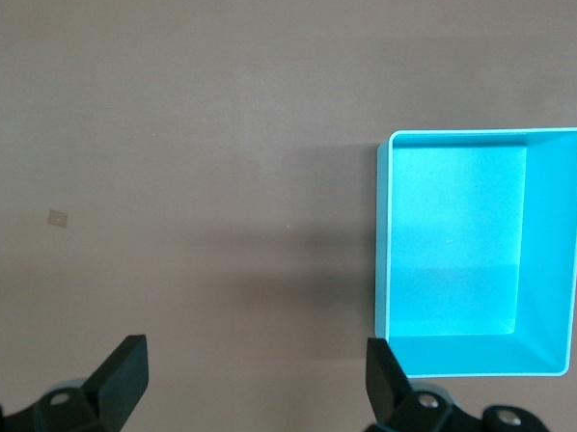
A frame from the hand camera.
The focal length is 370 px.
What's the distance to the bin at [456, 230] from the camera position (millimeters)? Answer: Estimated at 569 millimeters.
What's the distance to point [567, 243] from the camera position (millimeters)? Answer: Estimated at 480 millimeters.
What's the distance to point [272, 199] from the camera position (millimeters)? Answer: Estimated at 567 millimeters.
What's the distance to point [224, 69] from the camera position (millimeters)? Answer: Estimated at 543 millimeters.
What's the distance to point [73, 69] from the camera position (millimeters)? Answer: Estimated at 544 millimeters.
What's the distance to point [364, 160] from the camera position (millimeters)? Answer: Estimated at 559 millimeters.
